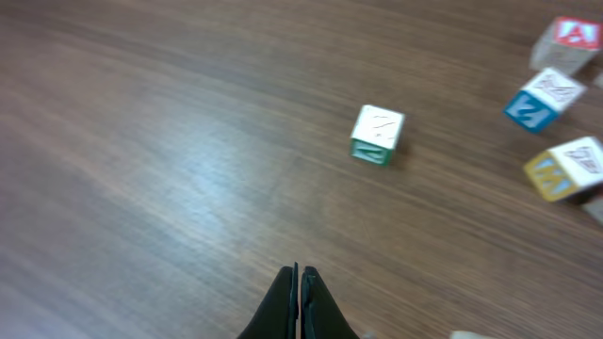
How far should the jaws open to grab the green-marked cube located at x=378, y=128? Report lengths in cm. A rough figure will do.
My estimate is 3 cm.
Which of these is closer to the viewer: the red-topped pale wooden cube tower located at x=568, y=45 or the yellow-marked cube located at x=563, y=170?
It looks like the yellow-marked cube is nearer.
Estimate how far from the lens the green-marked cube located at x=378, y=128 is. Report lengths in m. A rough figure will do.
About 0.22 m.
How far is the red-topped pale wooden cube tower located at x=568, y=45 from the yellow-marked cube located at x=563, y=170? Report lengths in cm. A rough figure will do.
About 11 cm.
